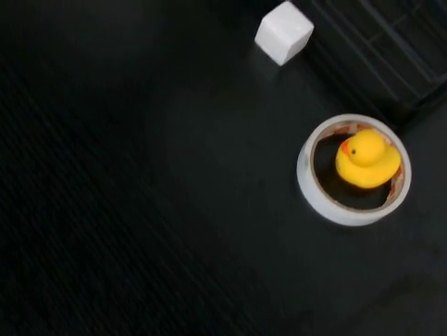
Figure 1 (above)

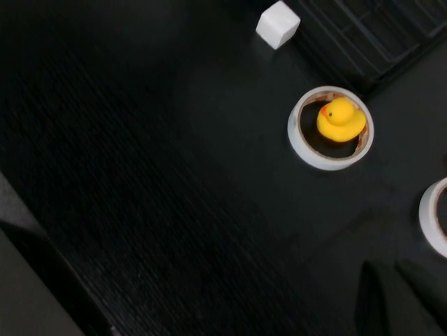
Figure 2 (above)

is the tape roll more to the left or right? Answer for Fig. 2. right
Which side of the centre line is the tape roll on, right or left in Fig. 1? right
